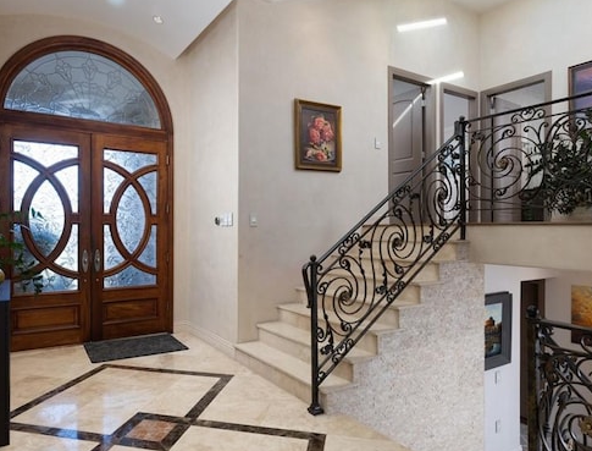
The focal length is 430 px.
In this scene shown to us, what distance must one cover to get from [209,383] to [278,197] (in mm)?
1905

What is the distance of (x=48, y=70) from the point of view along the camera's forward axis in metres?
4.47

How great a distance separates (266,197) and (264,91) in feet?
3.60

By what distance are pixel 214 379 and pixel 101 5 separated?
3860 millimetres

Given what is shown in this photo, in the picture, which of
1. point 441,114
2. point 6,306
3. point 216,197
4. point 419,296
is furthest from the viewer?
point 441,114

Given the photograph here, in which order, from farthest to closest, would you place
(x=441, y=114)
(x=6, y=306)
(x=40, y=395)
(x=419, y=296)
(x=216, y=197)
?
(x=441, y=114) → (x=216, y=197) → (x=419, y=296) → (x=40, y=395) → (x=6, y=306)

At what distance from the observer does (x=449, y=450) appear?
14.7 ft

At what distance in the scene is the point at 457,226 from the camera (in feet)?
14.0

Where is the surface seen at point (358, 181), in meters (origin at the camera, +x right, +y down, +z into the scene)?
(0.73, -0.53, 5.09)

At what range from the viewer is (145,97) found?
508cm

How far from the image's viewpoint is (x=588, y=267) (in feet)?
11.0

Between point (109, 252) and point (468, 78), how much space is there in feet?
18.2

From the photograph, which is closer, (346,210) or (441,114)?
(346,210)

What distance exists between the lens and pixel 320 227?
4.76 m

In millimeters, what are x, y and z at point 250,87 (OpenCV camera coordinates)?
(-462, -1399, 4239)

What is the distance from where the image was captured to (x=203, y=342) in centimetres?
483

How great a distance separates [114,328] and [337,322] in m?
2.70

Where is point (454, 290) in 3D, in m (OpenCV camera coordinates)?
(1.51, 0.61, 4.23)

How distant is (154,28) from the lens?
4587 mm

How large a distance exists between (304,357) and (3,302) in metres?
2.31

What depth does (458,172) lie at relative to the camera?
169 inches

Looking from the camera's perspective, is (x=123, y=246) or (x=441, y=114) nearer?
(x=123, y=246)

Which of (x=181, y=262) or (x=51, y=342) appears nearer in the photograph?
(x=51, y=342)
